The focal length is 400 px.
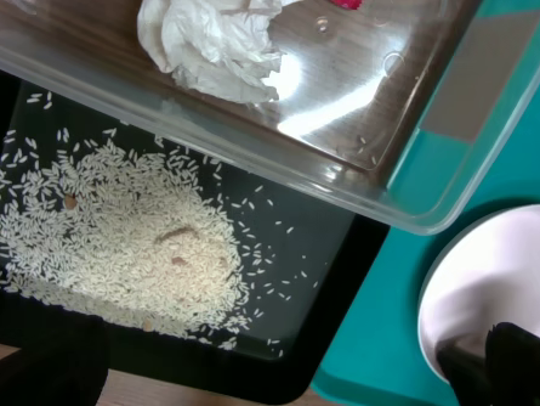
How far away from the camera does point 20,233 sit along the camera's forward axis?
288mm

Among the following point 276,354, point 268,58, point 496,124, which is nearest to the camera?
point 496,124

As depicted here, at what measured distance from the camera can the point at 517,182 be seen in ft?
1.04

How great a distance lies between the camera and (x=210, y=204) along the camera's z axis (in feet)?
0.97

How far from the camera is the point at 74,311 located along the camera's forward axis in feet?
1.02

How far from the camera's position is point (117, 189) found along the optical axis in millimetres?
285

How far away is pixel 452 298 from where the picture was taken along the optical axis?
13.39 inches

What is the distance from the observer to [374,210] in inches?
8.27

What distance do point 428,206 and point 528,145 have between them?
0.518 feet

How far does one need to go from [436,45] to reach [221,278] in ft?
0.79

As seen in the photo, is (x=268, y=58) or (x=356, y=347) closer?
(x=268, y=58)

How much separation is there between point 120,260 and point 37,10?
17.2 cm

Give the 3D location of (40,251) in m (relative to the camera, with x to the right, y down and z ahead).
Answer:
(-0.163, 0.034, 0.293)

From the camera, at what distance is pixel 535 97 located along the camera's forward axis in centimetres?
29.8

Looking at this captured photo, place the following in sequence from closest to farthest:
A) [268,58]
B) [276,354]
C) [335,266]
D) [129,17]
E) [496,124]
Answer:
[496,124]
[268,58]
[129,17]
[335,266]
[276,354]

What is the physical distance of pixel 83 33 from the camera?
0.842 feet

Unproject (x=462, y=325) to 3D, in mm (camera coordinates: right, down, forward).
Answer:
(178, 113, 351)

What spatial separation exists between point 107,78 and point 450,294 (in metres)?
0.32

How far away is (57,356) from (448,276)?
12.62 inches

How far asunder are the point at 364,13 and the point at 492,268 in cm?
23.8

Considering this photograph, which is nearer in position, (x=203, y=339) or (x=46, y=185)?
(x=46, y=185)

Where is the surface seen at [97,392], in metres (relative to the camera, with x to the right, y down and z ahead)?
(-0.040, 0.044, 0.095)

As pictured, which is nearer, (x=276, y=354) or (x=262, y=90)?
(x=262, y=90)
